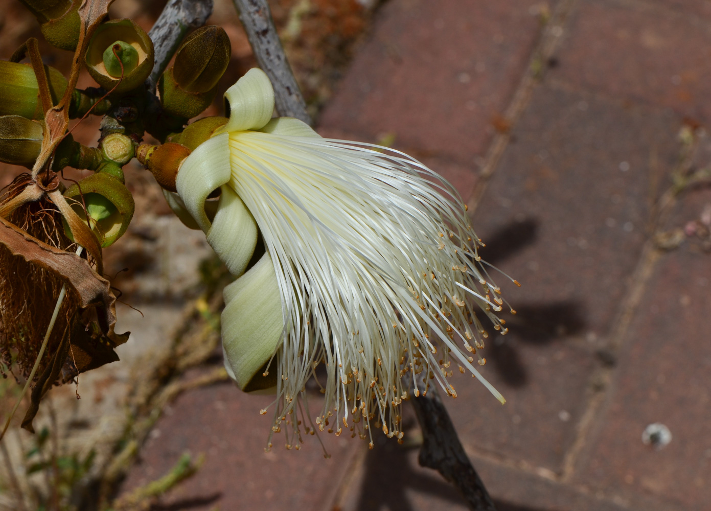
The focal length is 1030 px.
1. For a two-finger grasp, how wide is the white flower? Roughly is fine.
72 millimetres
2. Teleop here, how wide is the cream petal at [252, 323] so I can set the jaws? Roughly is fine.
15 millimetres
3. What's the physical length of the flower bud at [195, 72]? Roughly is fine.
24 millimetres
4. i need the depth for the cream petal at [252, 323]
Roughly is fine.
251 millimetres
